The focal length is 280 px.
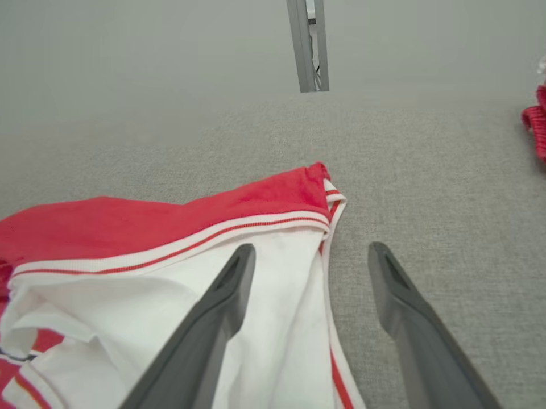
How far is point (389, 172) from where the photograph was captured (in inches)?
7.77

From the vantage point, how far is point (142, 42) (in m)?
0.675

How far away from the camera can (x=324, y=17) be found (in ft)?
1.876

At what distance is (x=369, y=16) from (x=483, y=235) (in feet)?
1.846

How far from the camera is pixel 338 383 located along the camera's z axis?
10.1cm

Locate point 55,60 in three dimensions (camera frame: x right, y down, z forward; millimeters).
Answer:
(-521, -345, 745)

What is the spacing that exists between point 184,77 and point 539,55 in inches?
29.88

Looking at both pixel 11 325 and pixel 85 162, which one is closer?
pixel 11 325

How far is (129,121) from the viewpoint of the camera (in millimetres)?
385

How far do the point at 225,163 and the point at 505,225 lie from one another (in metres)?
0.203

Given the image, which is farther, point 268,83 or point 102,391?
point 268,83

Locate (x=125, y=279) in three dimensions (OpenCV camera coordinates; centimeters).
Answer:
(-6.6, 3.4, 13.2)

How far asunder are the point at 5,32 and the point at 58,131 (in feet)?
1.760

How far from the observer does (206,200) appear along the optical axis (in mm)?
182

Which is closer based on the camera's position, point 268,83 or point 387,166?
point 387,166

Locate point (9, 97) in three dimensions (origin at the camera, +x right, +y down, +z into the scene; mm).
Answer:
(-717, -291, 844)

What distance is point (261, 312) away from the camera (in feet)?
0.384

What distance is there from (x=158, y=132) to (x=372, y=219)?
0.858 feet

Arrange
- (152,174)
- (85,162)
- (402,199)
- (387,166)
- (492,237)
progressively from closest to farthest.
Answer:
(492,237)
(402,199)
(387,166)
(152,174)
(85,162)

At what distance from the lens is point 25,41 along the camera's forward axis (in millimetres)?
728

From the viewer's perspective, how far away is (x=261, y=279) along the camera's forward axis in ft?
0.419

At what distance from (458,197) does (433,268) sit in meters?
0.060

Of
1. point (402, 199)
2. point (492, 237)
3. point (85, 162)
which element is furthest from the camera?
point (85, 162)
